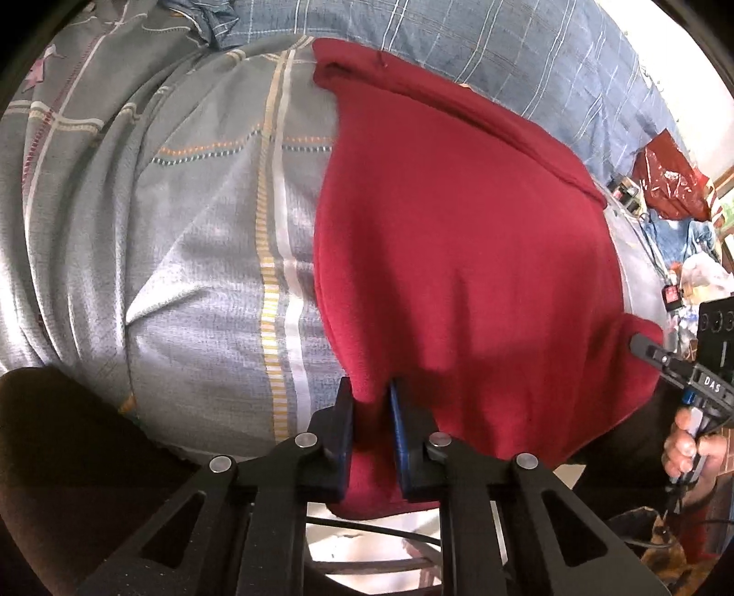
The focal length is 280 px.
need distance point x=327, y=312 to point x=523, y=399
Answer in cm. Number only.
11.9
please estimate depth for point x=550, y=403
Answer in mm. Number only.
145
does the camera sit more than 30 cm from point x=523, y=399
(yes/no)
No
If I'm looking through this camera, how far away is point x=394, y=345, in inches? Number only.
5.0
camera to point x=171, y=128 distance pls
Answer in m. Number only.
0.136
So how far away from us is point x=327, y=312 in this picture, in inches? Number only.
4.8
